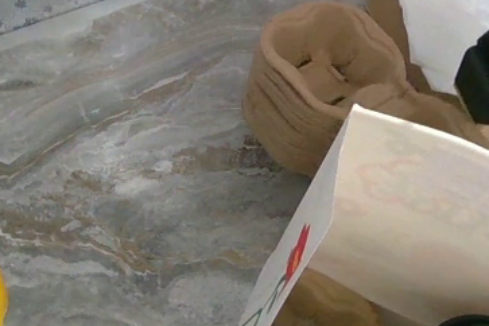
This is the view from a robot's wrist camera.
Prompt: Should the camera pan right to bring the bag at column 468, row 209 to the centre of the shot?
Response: Yes

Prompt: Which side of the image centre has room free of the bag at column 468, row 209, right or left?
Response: Left

